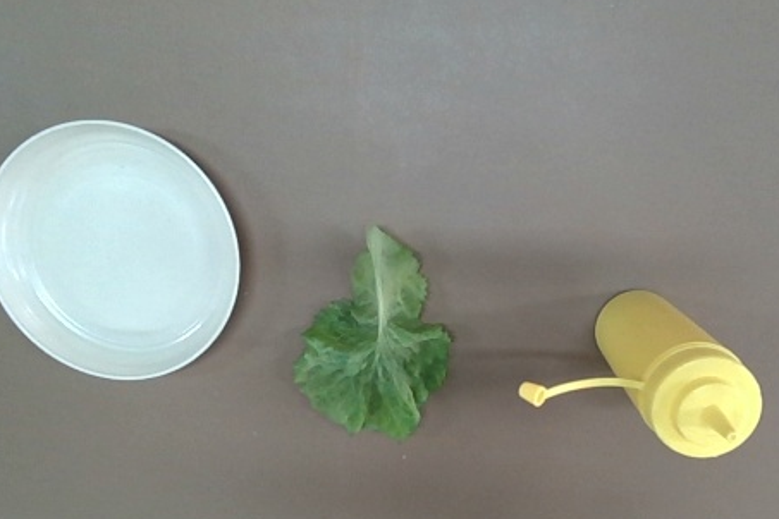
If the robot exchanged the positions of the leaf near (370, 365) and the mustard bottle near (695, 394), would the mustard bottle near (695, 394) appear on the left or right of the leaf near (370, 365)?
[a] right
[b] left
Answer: b
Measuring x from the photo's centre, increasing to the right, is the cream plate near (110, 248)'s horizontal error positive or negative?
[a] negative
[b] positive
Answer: a
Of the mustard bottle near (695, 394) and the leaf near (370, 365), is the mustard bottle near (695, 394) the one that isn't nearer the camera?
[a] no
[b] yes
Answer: a
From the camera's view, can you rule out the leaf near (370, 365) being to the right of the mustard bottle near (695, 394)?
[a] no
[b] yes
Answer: b
